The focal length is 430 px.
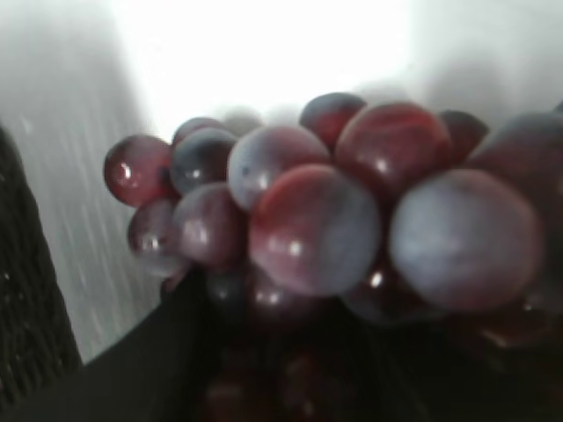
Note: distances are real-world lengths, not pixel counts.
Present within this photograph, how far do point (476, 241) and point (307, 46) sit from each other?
79mm

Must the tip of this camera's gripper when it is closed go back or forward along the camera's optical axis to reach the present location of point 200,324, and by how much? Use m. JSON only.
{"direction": "back", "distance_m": 0.037}

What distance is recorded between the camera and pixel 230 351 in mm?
90

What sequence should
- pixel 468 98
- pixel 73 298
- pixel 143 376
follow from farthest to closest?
pixel 73 298
pixel 468 98
pixel 143 376

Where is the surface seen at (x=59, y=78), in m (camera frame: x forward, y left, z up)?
(0.147, 0.076, 0.039)

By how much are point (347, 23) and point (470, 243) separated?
0.252ft

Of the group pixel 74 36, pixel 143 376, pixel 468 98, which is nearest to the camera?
pixel 143 376

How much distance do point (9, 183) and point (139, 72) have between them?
67mm

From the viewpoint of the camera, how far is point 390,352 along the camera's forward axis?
72 millimetres

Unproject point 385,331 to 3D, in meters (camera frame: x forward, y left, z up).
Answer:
(0.079, -0.019, -0.025)

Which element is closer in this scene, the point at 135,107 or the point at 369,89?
the point at 369,89

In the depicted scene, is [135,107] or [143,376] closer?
[143,376]

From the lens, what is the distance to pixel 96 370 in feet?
0.224

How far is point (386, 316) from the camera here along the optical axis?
0.267ft

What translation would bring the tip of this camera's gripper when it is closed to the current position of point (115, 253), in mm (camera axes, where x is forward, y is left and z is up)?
(40, 61, 4)

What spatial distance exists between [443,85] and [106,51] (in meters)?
0.104

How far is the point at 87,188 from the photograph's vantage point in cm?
15.6

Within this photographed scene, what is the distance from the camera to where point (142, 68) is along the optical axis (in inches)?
5.41

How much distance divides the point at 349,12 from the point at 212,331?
0.087 m

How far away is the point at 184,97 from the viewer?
0.446ft

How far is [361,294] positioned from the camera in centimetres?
7.9

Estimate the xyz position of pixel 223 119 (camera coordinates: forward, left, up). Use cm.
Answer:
(13.4, 1.9, 2.4)

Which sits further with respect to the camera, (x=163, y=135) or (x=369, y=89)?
(x=163, y=135)

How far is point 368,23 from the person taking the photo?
0.115 meters

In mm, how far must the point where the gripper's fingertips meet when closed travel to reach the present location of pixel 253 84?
59

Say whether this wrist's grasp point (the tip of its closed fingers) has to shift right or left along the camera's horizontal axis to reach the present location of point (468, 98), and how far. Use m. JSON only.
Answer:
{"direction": "right", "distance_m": 0.049}
